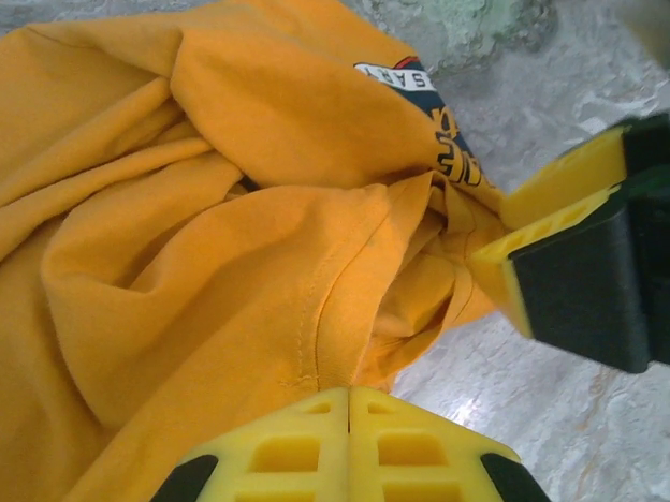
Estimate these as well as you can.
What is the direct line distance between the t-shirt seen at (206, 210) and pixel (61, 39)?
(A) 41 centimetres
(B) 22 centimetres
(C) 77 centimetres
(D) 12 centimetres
D
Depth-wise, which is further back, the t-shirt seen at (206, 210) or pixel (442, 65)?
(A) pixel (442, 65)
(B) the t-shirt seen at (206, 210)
A
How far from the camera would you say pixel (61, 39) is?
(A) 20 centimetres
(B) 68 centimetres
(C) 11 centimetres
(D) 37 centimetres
A
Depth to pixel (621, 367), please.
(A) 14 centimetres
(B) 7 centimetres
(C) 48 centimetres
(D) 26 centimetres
A
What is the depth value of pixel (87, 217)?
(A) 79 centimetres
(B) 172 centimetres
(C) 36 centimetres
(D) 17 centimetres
D
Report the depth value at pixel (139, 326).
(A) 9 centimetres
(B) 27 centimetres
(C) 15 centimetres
C
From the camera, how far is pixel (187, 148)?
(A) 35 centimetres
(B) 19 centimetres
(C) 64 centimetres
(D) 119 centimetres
B
